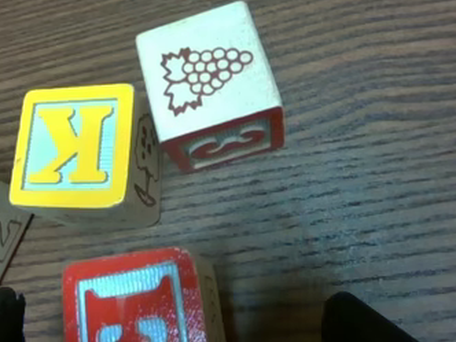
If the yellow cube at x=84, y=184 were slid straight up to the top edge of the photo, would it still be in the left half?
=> yes
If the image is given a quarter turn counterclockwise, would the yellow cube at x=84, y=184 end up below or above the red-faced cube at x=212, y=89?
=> below
